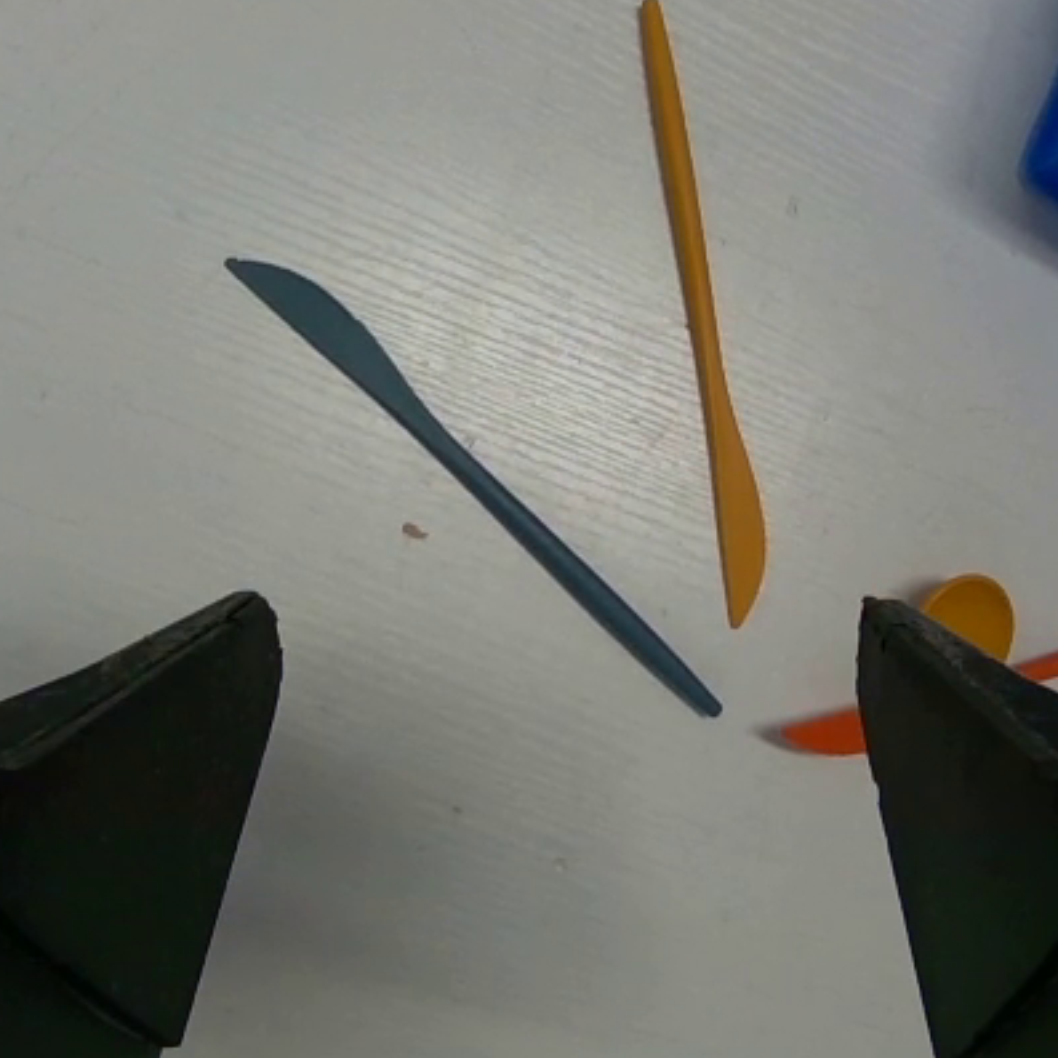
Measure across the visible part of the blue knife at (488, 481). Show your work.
True size ≈ 18.3 cm
Endpoints: (258, 262), (721, 703)
Apparent size = √((721 − 258)² + (703 − 262)²) = 639 px
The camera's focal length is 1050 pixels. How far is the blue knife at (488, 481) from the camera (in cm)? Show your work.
Depth = focal length × true size ÷ apparent size = 1050 × 18.3 ÷ 639 = 30.1 cm
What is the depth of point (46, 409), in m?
0.273
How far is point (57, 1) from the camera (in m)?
0.276
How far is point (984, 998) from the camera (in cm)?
10.0
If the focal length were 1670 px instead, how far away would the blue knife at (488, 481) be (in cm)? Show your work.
Depth = focal length × true size ÷ apparent size = 1670 × 18.3 ÷ 639 = 47.8 cm
